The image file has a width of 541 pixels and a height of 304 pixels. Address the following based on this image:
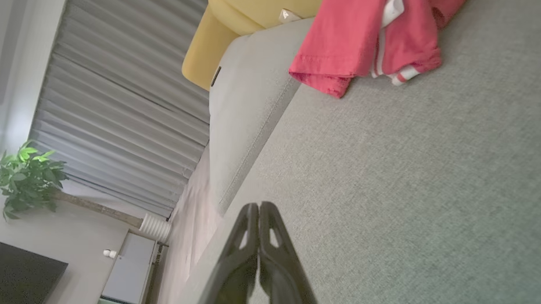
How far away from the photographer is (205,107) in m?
3.896

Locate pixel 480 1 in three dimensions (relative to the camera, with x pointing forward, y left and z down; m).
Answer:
(0.194, -0.132, -0.095)

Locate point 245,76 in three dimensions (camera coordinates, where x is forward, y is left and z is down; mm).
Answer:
(1033, 88, -260)

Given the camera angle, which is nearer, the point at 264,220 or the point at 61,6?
the point at 264,220

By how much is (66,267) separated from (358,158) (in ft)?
10.795

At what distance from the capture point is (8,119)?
3.421 m

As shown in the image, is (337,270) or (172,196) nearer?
(337,270)

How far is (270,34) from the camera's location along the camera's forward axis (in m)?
1.022

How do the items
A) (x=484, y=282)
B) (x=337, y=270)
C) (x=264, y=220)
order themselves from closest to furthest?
(x=264, y=220), (x=484, y=282), (x=337, y=270)

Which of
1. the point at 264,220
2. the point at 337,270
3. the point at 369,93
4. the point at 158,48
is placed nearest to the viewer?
the point at 264,220

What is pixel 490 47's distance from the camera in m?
0.172

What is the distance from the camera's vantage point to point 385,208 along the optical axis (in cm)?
17.8

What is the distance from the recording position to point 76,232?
3.052 meters

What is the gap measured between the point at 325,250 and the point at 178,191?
4.266 metres

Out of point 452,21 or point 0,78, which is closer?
point 452,21

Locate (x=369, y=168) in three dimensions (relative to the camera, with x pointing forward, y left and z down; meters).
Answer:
(0.205, -0.070, 0.012)

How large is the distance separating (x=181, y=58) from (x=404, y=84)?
149.93 inches

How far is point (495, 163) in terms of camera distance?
140 mm

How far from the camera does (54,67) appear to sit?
3.410 metres

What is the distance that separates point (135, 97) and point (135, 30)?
774 millimetres

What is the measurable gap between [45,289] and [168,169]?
2.144 metres

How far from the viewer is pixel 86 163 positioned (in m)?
3.812

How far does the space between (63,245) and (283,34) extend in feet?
10.683
